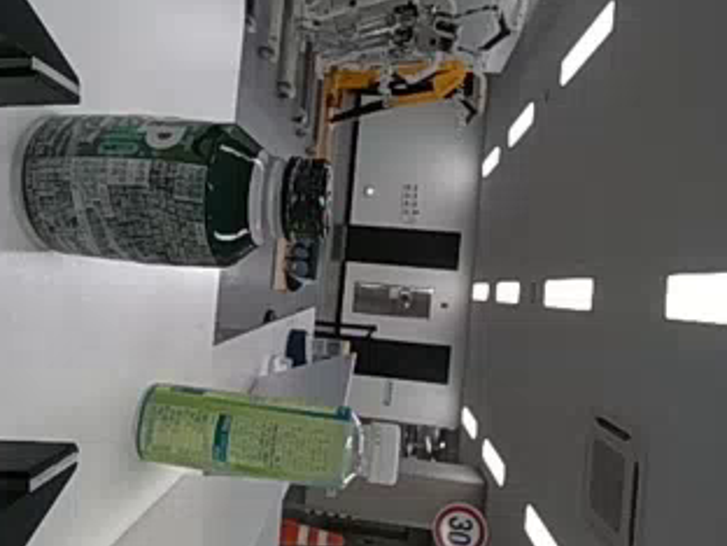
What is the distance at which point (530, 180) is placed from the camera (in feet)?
23.187

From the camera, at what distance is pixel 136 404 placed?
0.341 m

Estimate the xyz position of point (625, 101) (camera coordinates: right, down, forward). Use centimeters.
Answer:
(214.4, -141.5, 435.5)

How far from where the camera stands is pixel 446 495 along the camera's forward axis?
7696 millimetres

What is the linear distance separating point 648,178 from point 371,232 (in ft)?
23.337

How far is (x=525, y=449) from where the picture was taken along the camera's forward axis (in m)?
6.052

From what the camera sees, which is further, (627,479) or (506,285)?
(506,285)

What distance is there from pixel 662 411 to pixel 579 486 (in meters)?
1.470

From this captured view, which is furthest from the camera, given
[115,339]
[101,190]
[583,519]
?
[583,519]

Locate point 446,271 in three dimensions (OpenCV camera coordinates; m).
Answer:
(1.666, -0.024, 10.606)

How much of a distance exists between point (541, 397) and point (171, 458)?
19.062ft

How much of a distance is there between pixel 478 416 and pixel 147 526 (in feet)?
29.313

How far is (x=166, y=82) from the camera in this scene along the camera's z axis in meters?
0.353

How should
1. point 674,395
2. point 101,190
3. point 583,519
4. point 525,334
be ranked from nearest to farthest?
1. point 101,190
2. point 674,395
3. point 583,519
4. point 525,334

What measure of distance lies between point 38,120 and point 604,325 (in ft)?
15.146

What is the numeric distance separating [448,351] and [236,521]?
1051.0 cm

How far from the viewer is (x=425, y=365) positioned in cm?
1066.4

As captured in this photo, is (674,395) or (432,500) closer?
(674,395)

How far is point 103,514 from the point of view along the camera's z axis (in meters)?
0.308

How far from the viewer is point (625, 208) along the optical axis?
13.535 feet

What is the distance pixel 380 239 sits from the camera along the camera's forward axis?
10.684 metres

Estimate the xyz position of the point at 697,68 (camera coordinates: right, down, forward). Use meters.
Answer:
(2.094, -1.289, 3.373)

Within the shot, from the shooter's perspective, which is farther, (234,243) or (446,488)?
(446,488)
